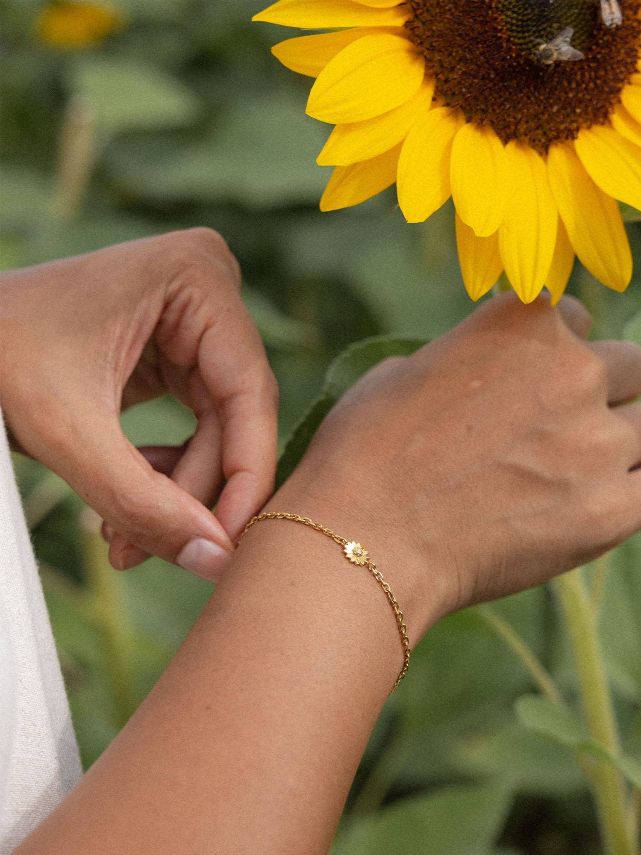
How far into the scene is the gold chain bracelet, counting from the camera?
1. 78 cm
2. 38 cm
2

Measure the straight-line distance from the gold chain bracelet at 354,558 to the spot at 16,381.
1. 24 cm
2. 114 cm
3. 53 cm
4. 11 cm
4

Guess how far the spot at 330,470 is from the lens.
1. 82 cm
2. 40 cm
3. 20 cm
2

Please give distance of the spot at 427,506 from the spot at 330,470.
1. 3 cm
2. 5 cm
1

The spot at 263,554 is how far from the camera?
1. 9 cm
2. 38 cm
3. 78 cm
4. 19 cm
2

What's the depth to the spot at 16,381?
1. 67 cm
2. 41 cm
2

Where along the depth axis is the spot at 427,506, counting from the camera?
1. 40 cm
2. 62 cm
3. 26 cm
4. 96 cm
1

